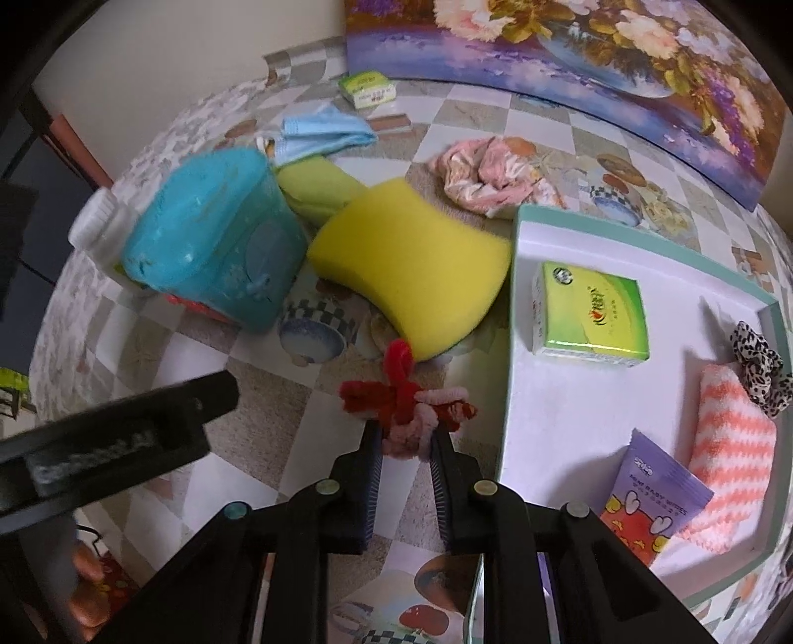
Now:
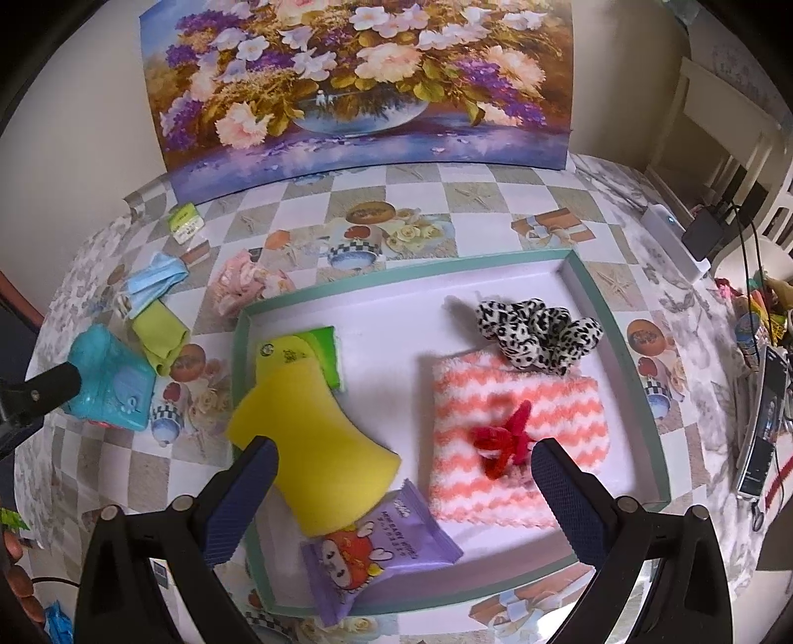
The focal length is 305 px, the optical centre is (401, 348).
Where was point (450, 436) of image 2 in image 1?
[721, 447]
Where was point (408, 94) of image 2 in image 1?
[659, 74]
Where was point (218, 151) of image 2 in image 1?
[429, 30]
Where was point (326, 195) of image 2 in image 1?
[566, 126]
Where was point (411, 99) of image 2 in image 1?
[661, 79]
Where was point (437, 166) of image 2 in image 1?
[665, 154]
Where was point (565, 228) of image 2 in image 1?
[760, 273]
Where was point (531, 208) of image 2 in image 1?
[740, 240]
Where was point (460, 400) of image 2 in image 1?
[732, 413]
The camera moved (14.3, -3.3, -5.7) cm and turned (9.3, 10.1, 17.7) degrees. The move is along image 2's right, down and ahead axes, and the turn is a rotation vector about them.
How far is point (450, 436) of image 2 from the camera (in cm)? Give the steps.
Same point in image 1: (721, 447)
Lens distortion: too large to triangulate
Depth ≈ 17.2 cm
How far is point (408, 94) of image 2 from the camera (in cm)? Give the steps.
Same point in image 1: (659, 74)
Lens distortion: too large to triangulate
Depth ≈ 27.1 cm
